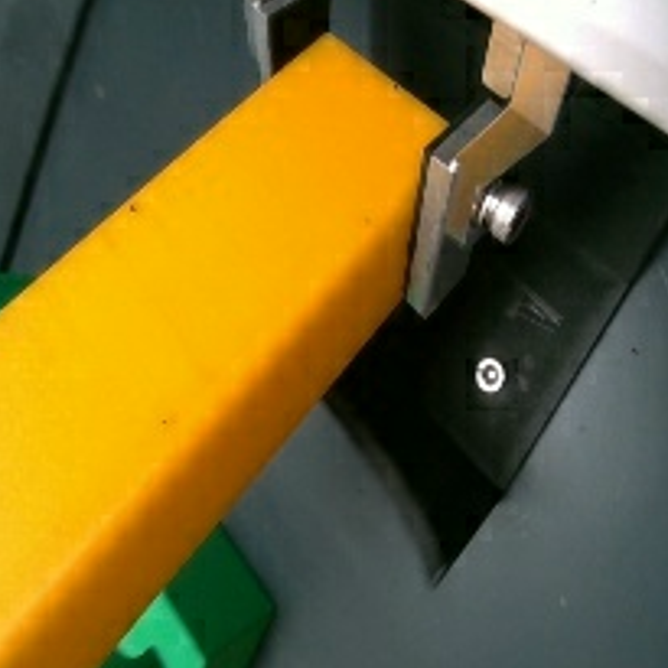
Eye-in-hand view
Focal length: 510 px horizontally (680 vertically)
measured distance pixel <591, 624> to the bright green board seen at <180, 646> - 160 millimeters.
the bright green board seen at <180, 646> depth (from camera) - 215 millimeters.
distance from pixel <79, 529> to pixel <11, 395> - 28 millimeters.
deeper object, pixel <451, 601> vs pixel <646, 184> - Pixel <451, 601>.
which nearer pixel <408, 109> vs pixel <79, 529> - Pixel <79, 529>.
distance from camera to pixel <386, 330> - 214 millimeters.
pixel <11, 395> distance to camera - 101 millimeters.
distance camera to pixel <591, 624> - 185 millimeters.
